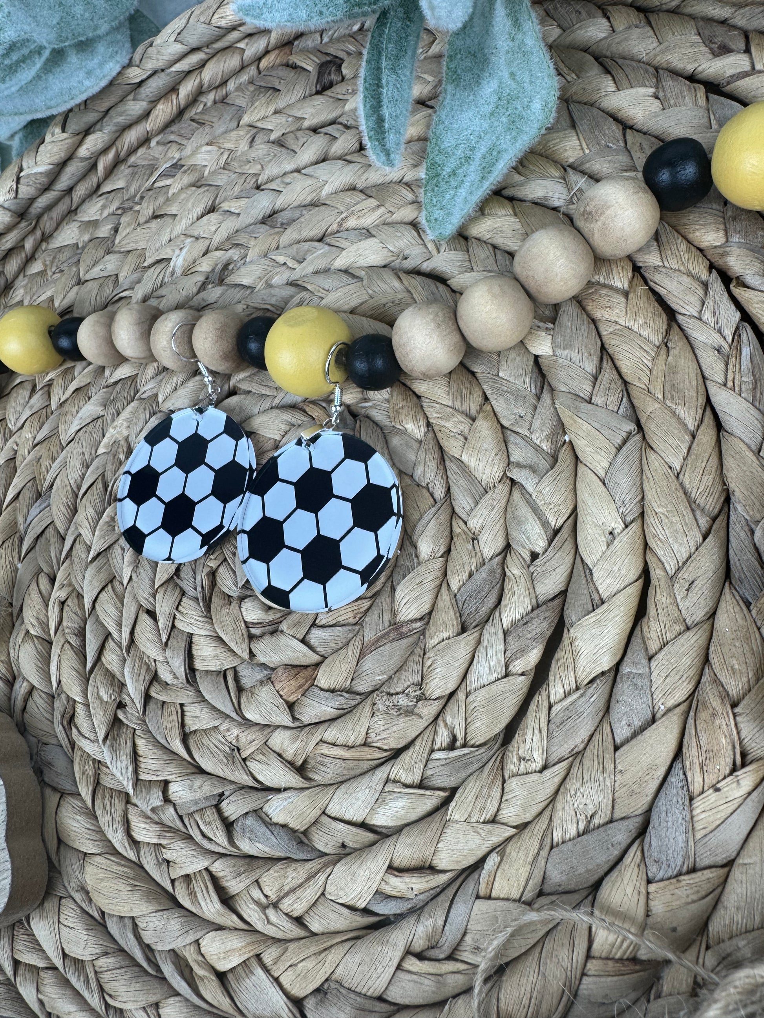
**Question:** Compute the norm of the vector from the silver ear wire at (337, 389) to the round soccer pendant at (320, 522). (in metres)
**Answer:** 0.032 m

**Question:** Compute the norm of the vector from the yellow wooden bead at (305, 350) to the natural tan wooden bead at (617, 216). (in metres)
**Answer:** 0.075 m

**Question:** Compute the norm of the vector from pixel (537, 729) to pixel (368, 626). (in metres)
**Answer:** 0.045 m

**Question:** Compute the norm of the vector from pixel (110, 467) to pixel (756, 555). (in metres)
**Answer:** 0.162 m

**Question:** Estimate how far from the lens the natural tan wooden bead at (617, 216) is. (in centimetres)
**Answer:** 24.3 cm

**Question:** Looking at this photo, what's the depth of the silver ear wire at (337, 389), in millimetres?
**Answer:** 273 mm

